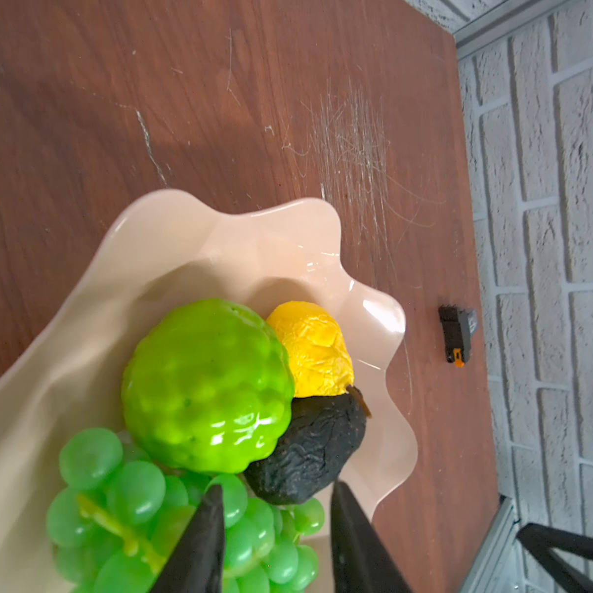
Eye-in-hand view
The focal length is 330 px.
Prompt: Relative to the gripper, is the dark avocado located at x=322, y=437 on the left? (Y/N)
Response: N

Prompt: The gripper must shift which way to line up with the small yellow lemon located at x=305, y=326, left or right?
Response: right

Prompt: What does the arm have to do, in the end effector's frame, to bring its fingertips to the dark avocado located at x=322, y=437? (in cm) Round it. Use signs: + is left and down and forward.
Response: -3, 6, 8

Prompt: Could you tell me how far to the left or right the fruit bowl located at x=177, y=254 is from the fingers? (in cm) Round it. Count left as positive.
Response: 4

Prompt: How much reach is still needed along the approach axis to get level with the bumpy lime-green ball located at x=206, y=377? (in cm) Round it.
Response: 4

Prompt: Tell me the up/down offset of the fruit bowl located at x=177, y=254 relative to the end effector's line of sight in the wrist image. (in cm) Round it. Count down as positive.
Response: -4

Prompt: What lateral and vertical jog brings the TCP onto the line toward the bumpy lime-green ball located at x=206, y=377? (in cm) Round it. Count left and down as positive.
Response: 3, -1

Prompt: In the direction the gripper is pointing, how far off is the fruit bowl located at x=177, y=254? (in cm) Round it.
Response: 8

